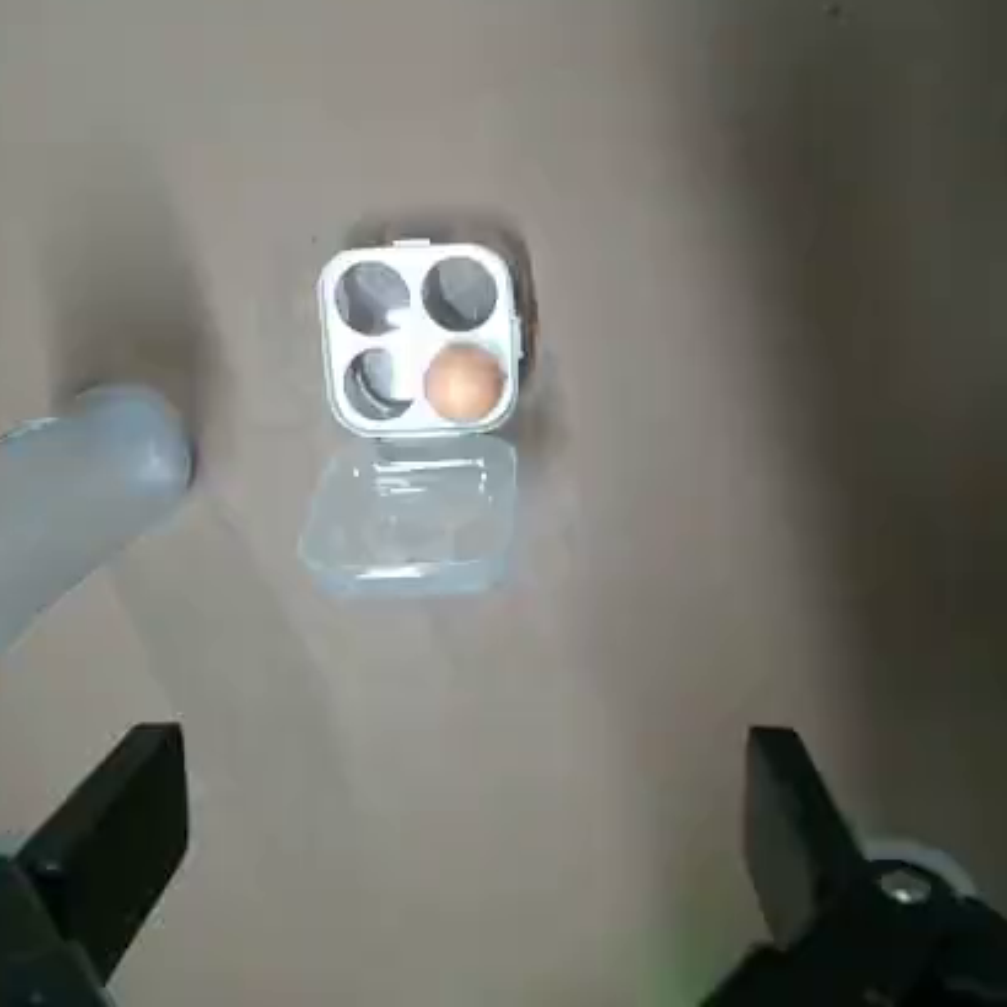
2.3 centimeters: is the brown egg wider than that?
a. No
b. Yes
b
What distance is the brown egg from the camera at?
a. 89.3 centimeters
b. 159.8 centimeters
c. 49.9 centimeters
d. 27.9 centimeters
c
